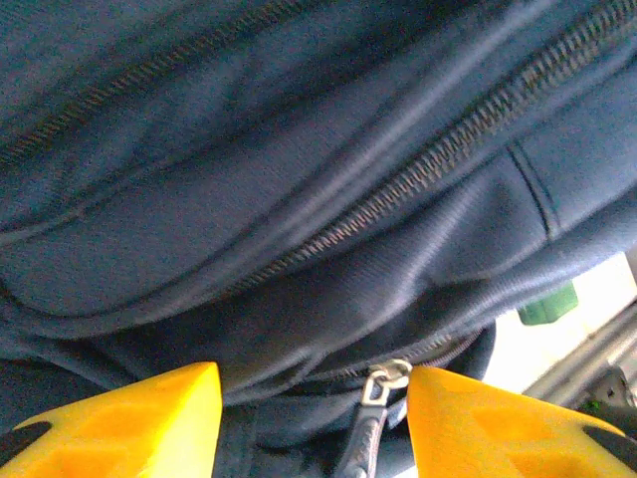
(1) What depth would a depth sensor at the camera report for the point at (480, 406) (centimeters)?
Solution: about 7.1 centimeters
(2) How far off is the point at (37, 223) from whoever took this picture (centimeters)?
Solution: about 8.7 centimeters
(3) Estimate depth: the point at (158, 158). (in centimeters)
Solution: about 8.5 centimeters
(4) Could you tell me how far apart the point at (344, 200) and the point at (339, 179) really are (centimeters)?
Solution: about 0.5 centimeters
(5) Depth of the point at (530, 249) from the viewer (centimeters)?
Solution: about 8.3 centimeters
